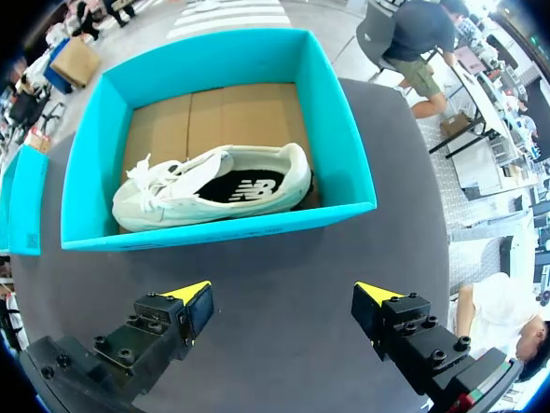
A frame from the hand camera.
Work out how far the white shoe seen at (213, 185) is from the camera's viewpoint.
Maybe 0.245 metres.
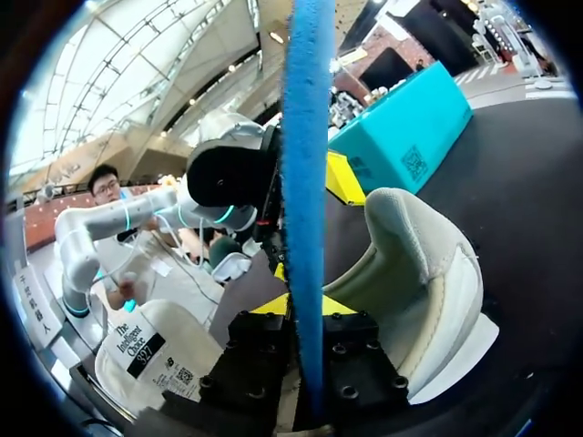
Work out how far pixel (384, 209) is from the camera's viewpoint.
Maybe 0.079 metres.
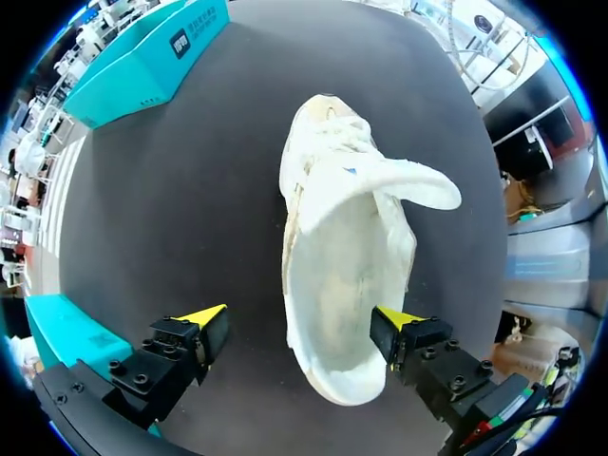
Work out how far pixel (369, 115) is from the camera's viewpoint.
Maybe 0.242 metres.
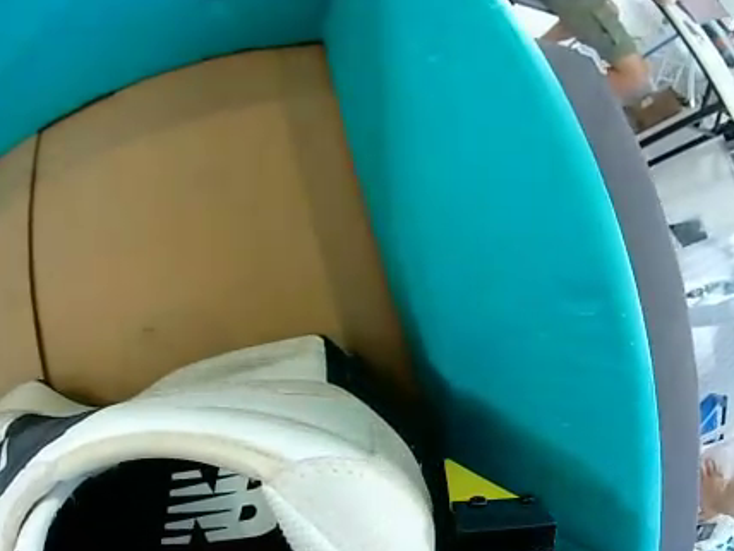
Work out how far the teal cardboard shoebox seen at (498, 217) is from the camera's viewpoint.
Maybe 0.096 metres.
